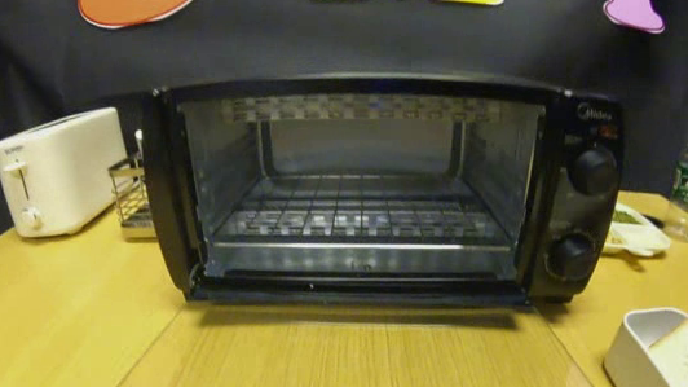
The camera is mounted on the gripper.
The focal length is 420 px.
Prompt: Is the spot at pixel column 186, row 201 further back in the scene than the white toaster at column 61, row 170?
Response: no

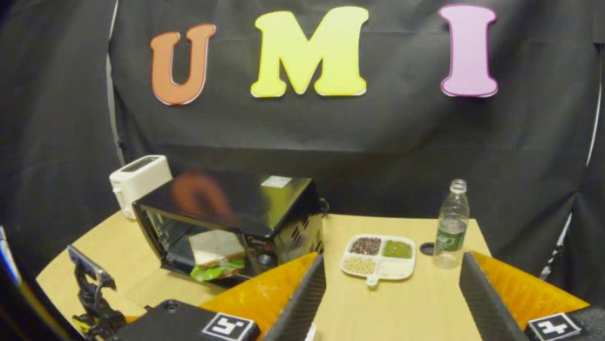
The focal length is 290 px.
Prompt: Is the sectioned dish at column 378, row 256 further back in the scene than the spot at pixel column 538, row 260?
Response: no

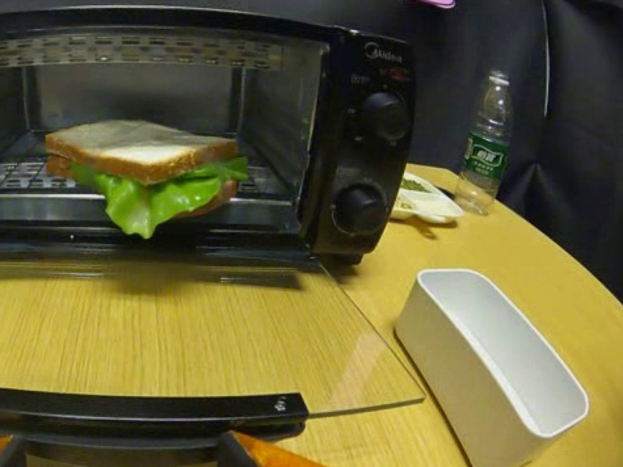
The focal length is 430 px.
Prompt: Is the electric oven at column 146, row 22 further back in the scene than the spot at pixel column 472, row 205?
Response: no

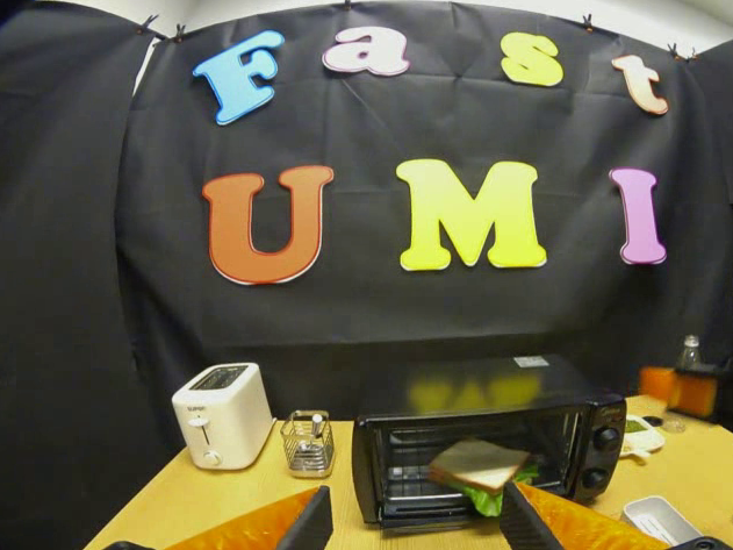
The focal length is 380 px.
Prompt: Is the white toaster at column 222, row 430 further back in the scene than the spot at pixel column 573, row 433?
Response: yes

